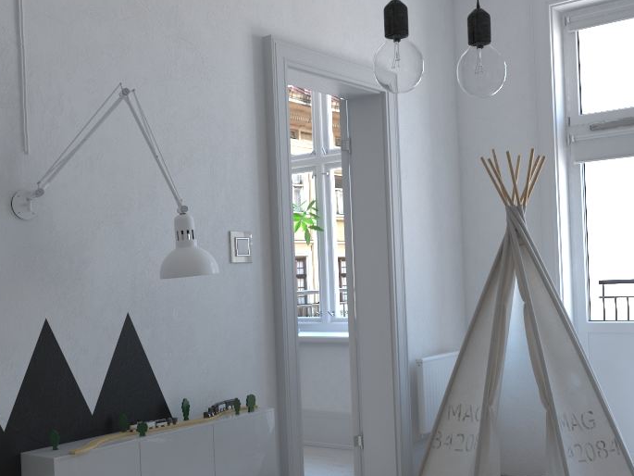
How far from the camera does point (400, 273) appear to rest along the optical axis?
4204mm

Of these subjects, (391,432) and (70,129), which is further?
(391,432)

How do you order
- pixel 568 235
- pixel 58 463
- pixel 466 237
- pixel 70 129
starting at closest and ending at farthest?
pixel 58 463 < pixel 70 129 < pixel 568 235 < pixel 466 237

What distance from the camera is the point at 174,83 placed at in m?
3.18

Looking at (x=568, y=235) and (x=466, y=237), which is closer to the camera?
(x=568, y=235)

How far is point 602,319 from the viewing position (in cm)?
440

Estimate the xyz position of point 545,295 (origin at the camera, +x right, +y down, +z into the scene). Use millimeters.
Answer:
(1069, 270, 3772)

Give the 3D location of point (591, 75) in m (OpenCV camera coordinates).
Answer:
(1.51, -0.89, 4.47)

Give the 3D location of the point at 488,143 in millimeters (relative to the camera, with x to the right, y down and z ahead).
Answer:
(990, -548, 4721)

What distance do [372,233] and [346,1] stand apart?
1152 mm

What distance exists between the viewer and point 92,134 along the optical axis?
274cm

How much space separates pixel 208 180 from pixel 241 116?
1.11 feet

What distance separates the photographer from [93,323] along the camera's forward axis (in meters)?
2.83

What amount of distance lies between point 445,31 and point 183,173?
2.26 m

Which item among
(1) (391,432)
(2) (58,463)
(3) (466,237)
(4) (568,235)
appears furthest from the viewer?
(3) (466,237)

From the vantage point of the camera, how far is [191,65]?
3.25 metres

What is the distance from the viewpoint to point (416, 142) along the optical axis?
14.7 feet

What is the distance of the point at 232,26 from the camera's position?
344 cm

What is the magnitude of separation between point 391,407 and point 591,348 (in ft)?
3.95

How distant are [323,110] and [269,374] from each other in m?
2.89

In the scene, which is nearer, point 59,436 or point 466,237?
point 59,436

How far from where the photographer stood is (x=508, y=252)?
3.86m

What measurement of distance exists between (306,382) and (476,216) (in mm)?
1697
